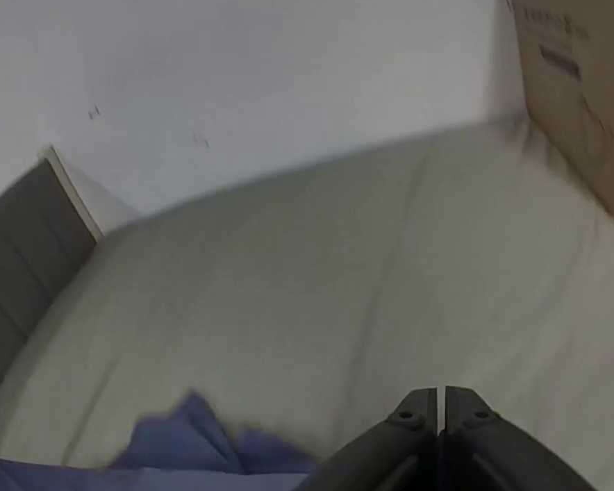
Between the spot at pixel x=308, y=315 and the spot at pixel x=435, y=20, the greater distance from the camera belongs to the spot at pixel x=435, y=20.
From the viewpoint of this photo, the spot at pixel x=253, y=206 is 100.0 centimetres away.
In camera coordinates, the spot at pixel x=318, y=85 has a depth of 99.5 centimetres.
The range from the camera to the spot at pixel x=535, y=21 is 64.4 centimetres.
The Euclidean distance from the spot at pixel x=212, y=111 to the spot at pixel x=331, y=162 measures 38.0 centimetres.
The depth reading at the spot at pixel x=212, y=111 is 108.9 centimetres.
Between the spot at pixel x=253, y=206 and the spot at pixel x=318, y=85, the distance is 35.5 centimetres.
